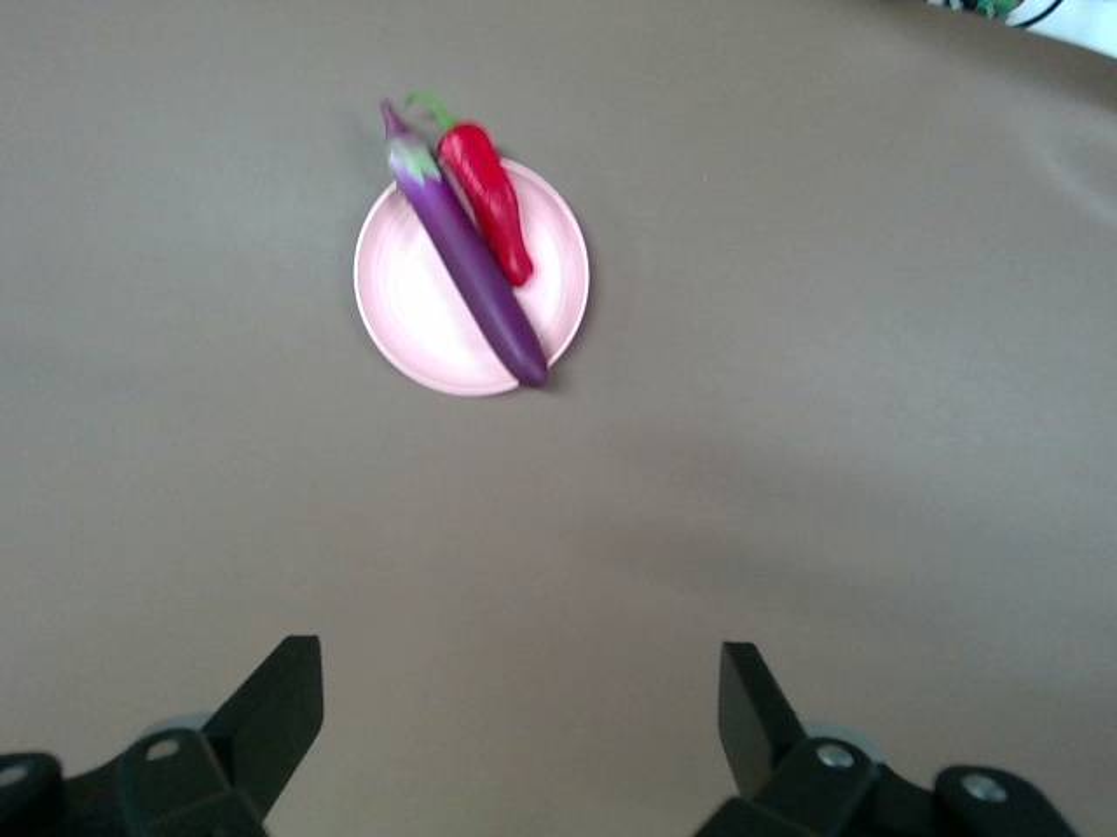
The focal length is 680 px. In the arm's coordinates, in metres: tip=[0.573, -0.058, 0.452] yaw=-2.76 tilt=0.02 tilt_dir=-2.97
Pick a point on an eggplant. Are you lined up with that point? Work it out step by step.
Eggplant: at (472, 262)
Where the gripper would land: (542, 448)
Offset right in the picture ≈ -0.052 m
Offset up in the picture ≈ 0.160 m
Picture right, in the arm's axes = (cos(yaw), sin(yaw)) = (cos(-2.76), sin(-2.76)) = (-0.928, -0.372)
Picture up, in the arm's axes = (-sin(yaw), cos(yaw)) = (0.372, -0.928)
Move = offset right × picture right + offset up × picture up = -0.052 × (-0.928, -0.372) + 0.160 × (0.372, -0.928) = (0.108, -0.129) m
Goal = tip + move = (0.573, -0.058) + (0.108, -0.129) = (0.681, -0.187) m
Length of the move = √(0.108² + (-0.129)²) = 0.168 m
Lined up (within 0.02 m)? 0.168 ≥ 0.02, so no
